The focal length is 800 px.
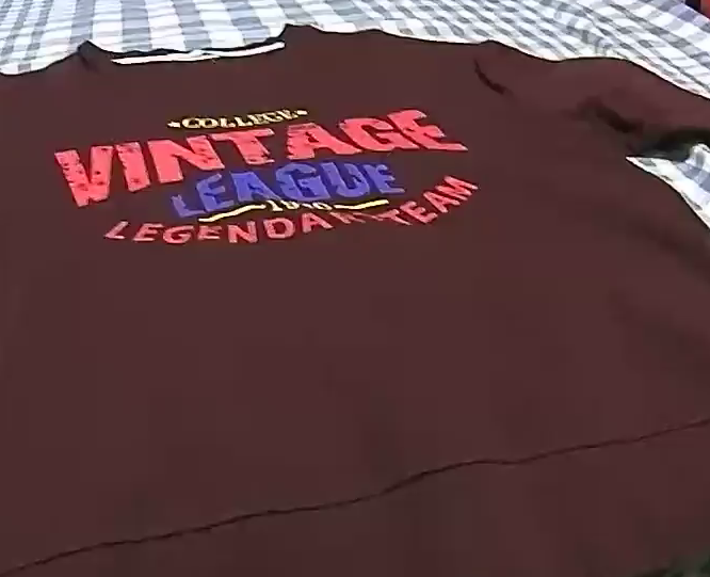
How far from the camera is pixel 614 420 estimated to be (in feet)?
1.140

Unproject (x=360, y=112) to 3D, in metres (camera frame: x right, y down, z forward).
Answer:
(0.008, -0.146, 0.645)

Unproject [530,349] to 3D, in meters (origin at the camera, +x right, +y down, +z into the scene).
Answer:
(0.088, 0.028, 0.386)

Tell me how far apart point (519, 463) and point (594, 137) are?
366 millimetres

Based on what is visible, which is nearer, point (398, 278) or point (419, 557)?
point (419, 557)

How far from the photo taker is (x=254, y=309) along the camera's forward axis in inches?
15.66

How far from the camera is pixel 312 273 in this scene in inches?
16.93

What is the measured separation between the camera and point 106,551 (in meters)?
0.274

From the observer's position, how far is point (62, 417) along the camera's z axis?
32.6 cm

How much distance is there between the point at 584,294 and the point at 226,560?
253 mm

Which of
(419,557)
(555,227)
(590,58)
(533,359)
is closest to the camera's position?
(419,557)

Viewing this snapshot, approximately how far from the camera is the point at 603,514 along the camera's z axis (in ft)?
1.012

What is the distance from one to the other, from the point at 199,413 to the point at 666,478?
0.210 metres

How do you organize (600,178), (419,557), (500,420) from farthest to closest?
(600,178) → (500,420) → (419,557)

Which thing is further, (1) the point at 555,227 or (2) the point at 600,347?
(1) the point at 555,227

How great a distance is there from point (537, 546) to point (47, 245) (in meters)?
0.321

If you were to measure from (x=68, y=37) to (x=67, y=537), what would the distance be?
71.8 cm

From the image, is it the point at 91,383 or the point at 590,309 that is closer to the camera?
the point at 91,383

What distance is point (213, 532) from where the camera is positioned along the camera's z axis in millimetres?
286

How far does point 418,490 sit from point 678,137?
441 millimetres

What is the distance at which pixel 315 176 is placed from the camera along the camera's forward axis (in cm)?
53.4

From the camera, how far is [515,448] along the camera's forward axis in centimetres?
33.1

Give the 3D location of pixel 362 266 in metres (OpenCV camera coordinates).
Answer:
(0.005, -0.012, 0.438)
